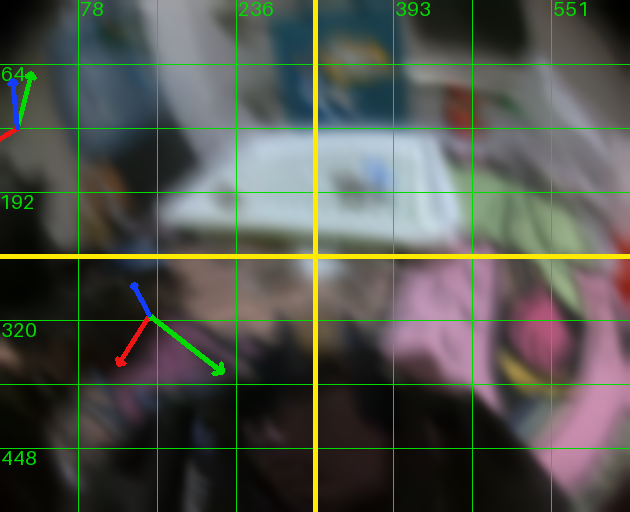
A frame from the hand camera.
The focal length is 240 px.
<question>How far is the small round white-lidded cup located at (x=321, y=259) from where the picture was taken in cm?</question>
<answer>roughly 19.4 cm</answer>
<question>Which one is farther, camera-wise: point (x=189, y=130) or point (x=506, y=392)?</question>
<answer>point (x=189, y=130)</answer>
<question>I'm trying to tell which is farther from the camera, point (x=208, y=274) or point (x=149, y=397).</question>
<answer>point (x=208, y=274)</answer>
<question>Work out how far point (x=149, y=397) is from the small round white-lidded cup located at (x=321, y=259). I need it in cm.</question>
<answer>roughly 17.8 cm</answer>
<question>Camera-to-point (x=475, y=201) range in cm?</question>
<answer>roughly 22.6 cm</answer>
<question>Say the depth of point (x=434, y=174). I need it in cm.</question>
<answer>roughly 22.8 cm</answer>
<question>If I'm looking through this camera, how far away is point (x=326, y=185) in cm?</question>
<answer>roughly 26.4 cm</answer>
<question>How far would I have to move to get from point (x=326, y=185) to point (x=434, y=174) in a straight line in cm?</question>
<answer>roughly 12.2 cm</answer>
